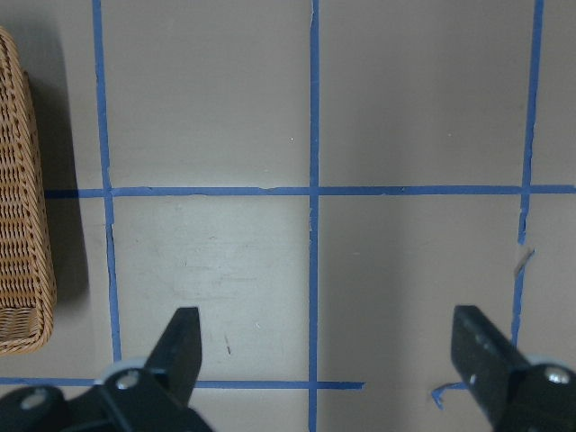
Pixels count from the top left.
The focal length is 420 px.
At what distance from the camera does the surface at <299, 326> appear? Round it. 50 cm
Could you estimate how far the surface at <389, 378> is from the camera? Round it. 51 cm
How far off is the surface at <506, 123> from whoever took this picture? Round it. 46 cm
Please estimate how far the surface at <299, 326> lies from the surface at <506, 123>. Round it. 33 cm
